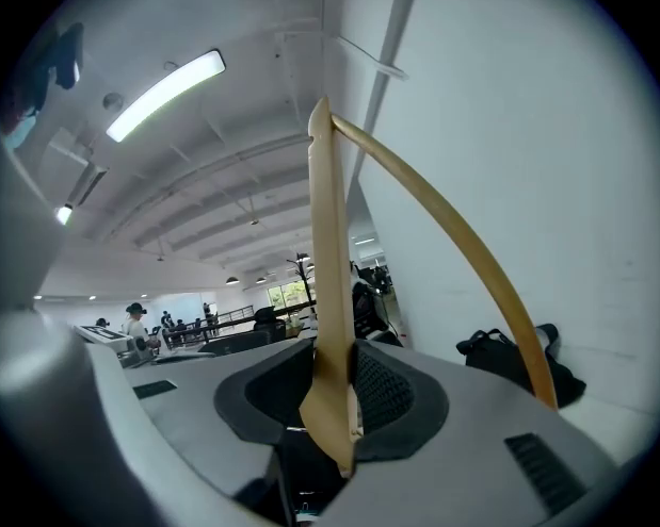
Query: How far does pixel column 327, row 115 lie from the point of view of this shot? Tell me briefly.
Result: 10.9 centimeters from the camera.
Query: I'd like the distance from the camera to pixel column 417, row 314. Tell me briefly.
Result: Roughly 103.6 centimeters.
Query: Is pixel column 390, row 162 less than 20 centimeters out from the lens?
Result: Yes
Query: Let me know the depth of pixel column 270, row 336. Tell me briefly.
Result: 42.9 centimeters or so.
